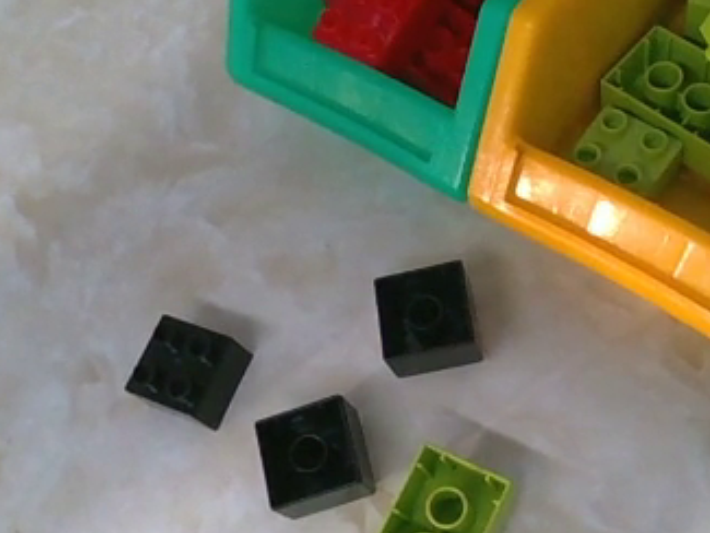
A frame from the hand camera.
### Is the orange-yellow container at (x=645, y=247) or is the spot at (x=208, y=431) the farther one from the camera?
The spot at (x=208, y=431)

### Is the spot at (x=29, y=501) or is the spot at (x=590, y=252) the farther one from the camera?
The spot at (x=29, y=501)

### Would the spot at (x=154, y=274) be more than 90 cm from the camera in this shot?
No

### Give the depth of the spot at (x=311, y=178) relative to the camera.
35.9 cm

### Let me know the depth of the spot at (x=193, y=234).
36.4 cm

